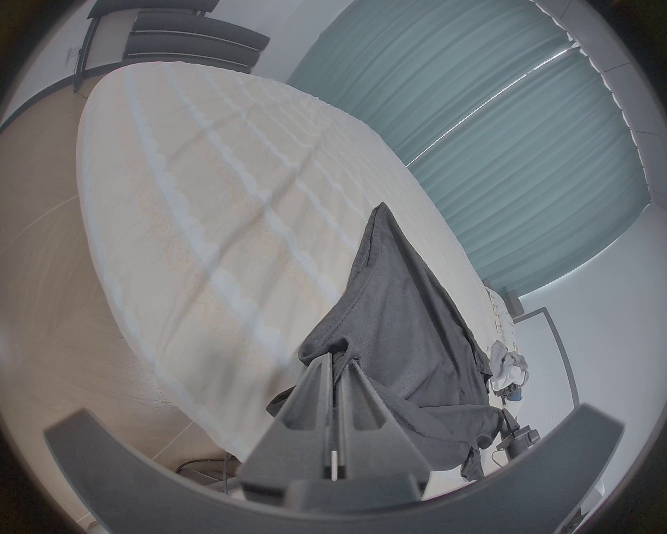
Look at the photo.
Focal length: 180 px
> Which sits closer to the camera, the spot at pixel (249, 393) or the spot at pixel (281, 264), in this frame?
The spot at pixel (249, 393)
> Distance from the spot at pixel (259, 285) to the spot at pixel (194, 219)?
75 mm
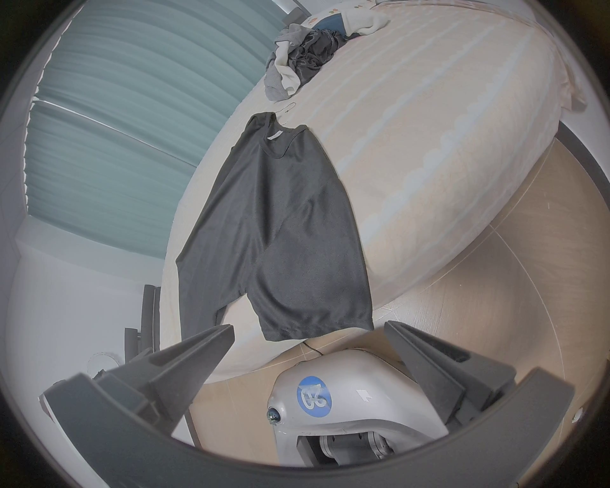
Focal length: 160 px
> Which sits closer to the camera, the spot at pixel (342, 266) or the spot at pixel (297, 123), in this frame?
The spot at pixel (342, 266)
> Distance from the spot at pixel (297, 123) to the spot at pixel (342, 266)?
280 mm
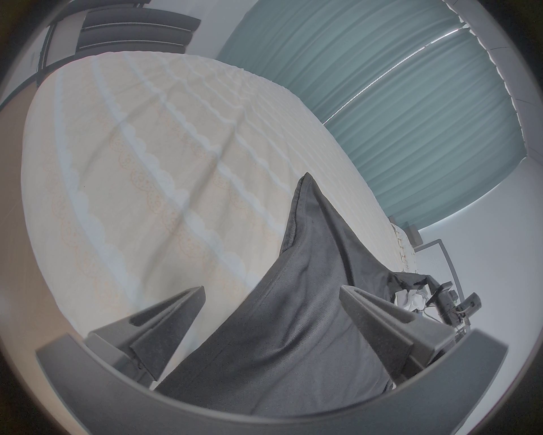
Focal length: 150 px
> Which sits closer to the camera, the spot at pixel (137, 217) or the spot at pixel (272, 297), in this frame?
The spot at pixel (137, 217)
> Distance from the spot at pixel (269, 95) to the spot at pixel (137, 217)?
638 mm
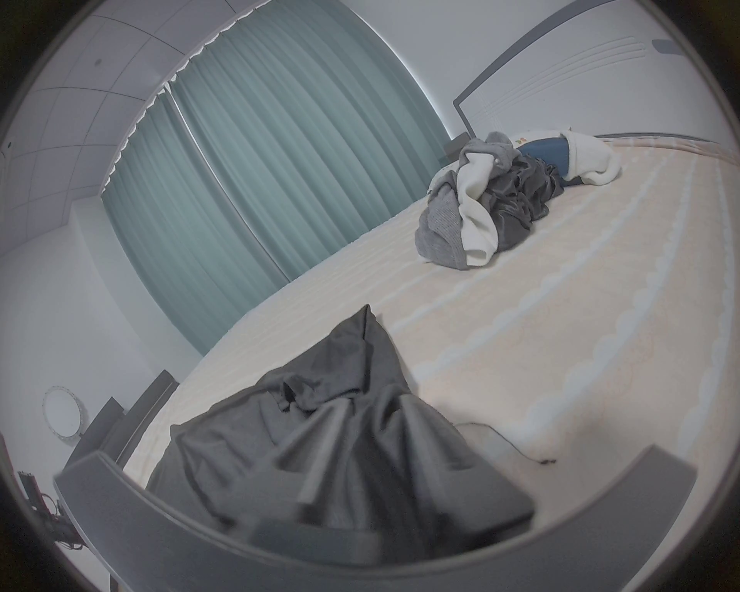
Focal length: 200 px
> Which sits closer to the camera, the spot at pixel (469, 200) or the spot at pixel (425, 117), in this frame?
The spot at pixel (469, 200)
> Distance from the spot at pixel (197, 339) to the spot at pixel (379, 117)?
2822 mm
